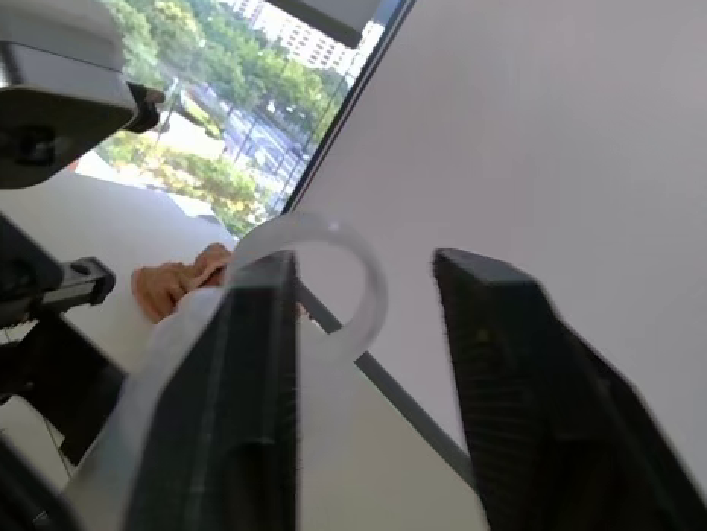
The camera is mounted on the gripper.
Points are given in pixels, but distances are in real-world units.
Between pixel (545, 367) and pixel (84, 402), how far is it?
It's about 129 millimetres.
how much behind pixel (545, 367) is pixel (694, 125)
567 millimetres.
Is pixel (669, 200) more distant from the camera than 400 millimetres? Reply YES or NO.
YES
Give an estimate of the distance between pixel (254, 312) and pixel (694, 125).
Approximately 682 millimetres.
